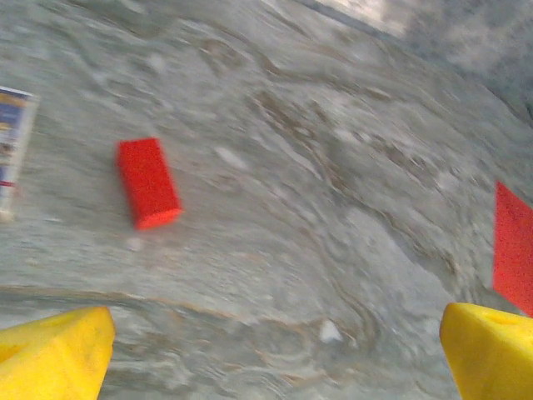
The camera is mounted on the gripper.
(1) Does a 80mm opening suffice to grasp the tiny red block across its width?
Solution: Yes.
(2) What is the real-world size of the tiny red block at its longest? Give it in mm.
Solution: 65mm end to end.
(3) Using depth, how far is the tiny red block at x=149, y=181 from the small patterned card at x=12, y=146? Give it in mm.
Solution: Roughly 86mm.
